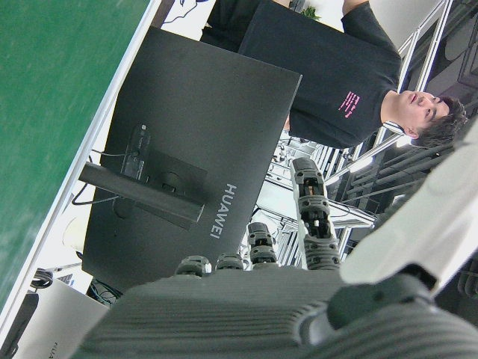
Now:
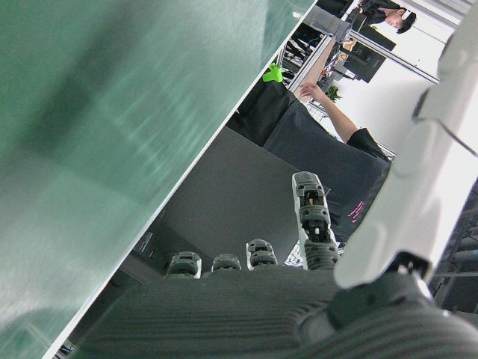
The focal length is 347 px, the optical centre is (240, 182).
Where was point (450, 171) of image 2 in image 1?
out of view
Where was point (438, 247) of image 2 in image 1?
on the gripper
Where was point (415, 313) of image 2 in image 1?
on the gripper
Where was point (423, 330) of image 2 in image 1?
on the gripper
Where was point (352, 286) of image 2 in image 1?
on the gripper
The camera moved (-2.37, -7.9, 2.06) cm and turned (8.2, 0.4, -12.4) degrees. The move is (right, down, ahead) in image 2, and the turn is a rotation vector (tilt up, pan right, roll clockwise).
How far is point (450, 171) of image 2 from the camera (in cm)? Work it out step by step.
Same point in image 1: out of view, so can't triangulate
Estimated depth: about 7.2 cm
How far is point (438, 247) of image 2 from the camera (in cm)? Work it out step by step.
Same point in image 1: it moves with the camera, so can't triangulate
Estimated depth: about 7.1 cm
